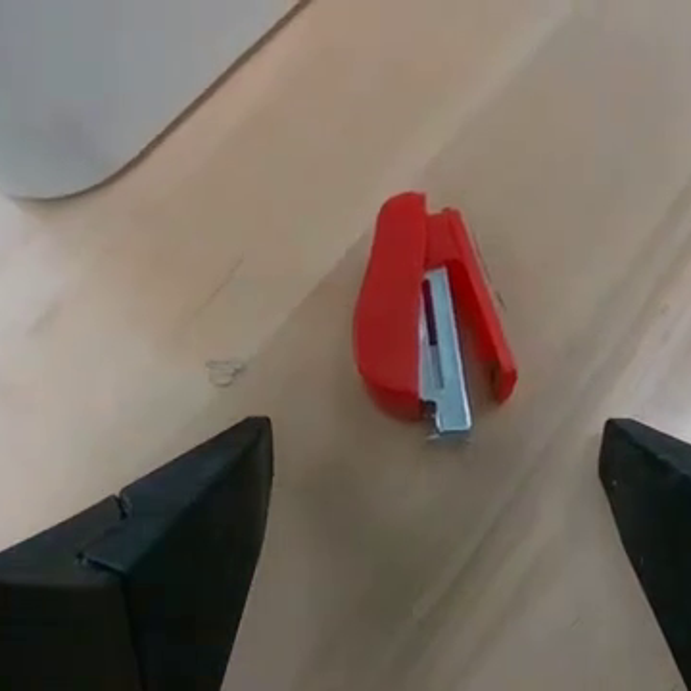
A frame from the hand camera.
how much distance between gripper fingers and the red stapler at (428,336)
From the fingertips, the distance to the red stapler at (428,336) comes to 22 mm.
